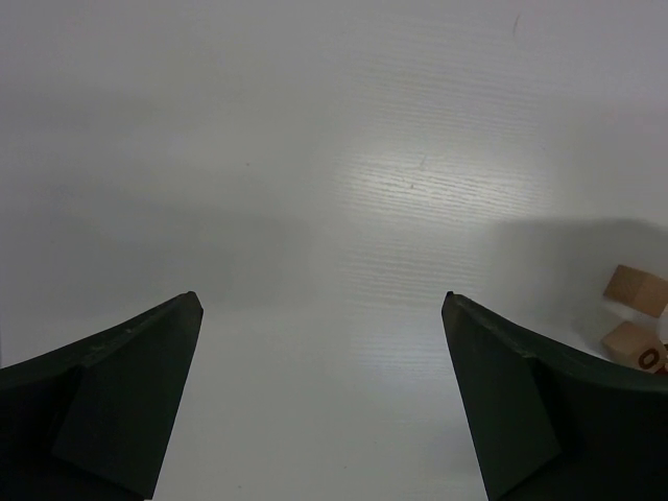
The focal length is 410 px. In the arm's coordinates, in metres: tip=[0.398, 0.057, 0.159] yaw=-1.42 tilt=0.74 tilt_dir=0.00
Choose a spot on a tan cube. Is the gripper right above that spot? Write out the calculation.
Tan cube: at (639, 289)
Going straight down, the gripper lands at: (299, 247)
Gap right in the picture ≈ 0.262 m
Gap up in the picture ≈ -0.038 m
Picture right, in the arm's axes = (cos(yaw), sin(yaw)) = (cos(-1.42), sin(-1.42)) = (0.150, -0.989)
Picture up, in the arm's axes = (-sin(yaw), cos(yaw)) = (0.989, 0.150)
Move = gap right × picture right + gap up × picture up = 0.262 × (0.150, -0.989) + (-0.038) × (0.989, 0.150) = (0.002, -0.265) m
Target = tip + move = (0.398, 0.057) + (0.002, -0.265) = (0.400, -0.208) m
Distance to move = √(0.002² + (-0.265)²) = 0.265 m
Lined up (within 0.02 m)? 0.265 ≥ 0.02, so no
